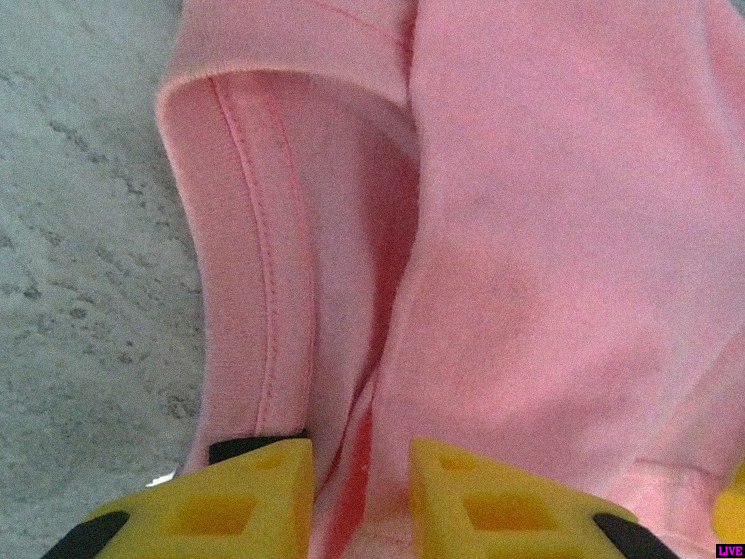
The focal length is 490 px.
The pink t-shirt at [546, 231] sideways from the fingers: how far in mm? right 40
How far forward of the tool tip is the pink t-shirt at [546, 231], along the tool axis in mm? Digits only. 30
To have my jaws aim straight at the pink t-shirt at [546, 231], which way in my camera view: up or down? up
